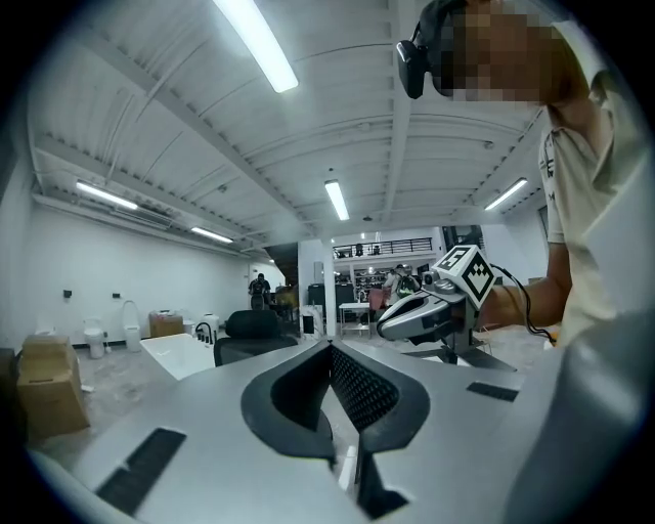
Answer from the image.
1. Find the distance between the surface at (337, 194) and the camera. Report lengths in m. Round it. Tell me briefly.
It's roughly 2.2 m from the lens.
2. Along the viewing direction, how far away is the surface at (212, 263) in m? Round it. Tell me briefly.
I'd estimate 4.3 m.
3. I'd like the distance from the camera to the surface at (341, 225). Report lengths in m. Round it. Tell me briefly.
Close to 4.0 m.
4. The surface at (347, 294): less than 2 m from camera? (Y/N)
N
